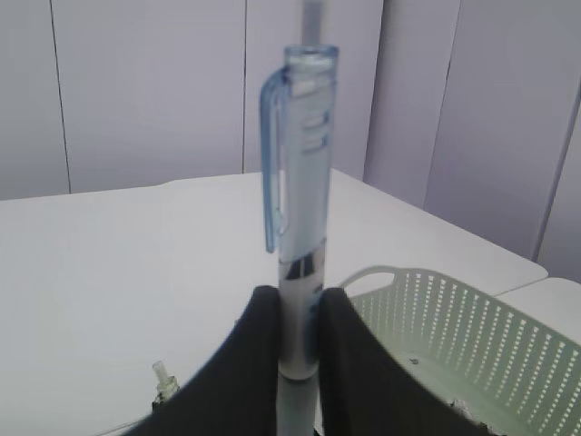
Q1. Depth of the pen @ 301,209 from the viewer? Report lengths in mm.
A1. 96

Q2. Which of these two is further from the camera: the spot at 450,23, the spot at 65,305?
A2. spot at 450,23

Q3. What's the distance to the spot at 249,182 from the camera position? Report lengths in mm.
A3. 970

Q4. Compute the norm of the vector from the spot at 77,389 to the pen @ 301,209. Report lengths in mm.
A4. 388

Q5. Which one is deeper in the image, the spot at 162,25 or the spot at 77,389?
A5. spot at 162,25

